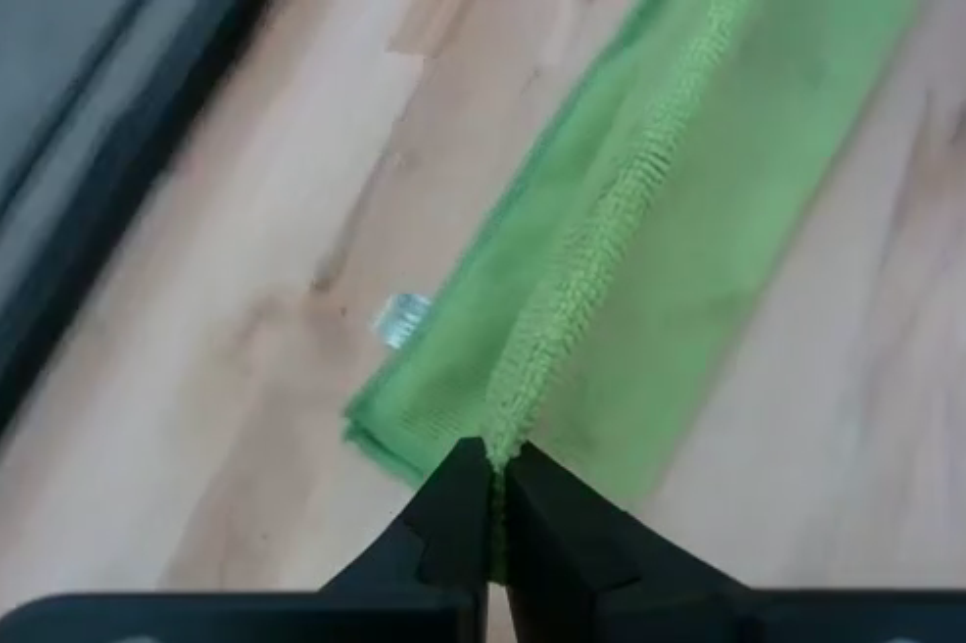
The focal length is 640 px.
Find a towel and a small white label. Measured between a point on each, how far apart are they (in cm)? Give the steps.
Towel: at (680, 212), depth: about 21.2 cm
Small white label: at (406, 318), depth: about 22.4 cm
Gap across the image: about 9.9 cm
Depth gap = 22.4 - 21.2 = 1.2 cm
Straight-line distance = sqrt(gap across the image^2 + depth gap^2) = sqrt(9.9^2 + 1.2^2) = 10.0 cm
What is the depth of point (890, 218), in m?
0.193
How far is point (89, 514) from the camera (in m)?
0.233
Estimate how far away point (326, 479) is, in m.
0.213
